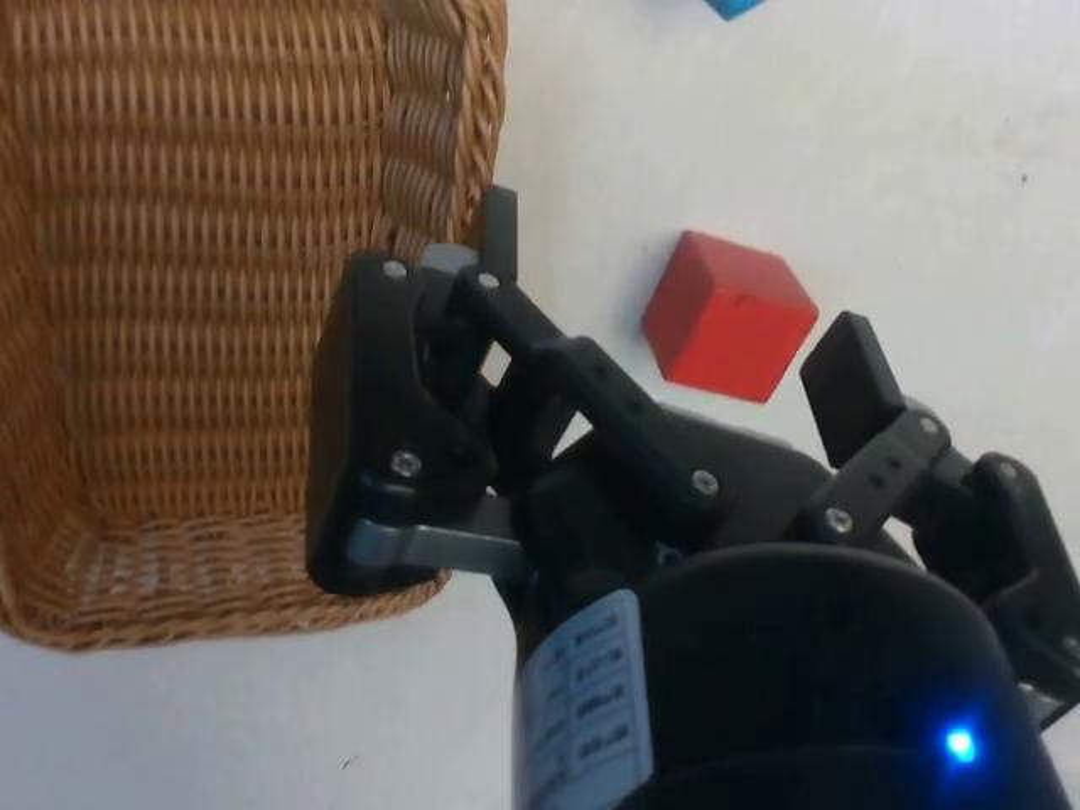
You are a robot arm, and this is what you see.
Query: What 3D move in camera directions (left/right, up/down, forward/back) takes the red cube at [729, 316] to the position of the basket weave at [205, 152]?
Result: left: 7.8 inches; up: 2.2 inches; back: 1.3 inches
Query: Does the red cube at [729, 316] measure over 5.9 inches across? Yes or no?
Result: no
